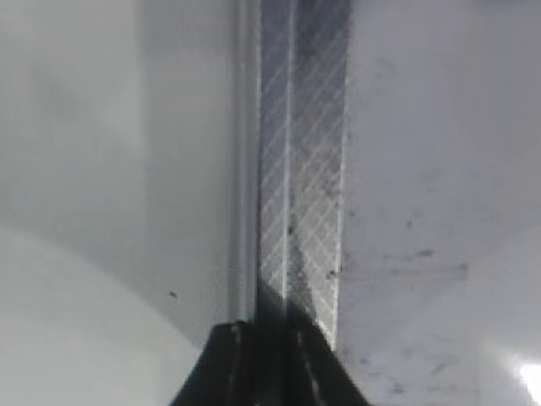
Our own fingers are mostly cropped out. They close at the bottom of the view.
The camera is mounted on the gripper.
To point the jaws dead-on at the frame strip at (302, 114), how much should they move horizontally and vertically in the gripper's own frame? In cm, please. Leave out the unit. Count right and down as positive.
0.5, -5.0

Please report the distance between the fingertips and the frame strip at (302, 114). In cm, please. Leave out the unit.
5.1

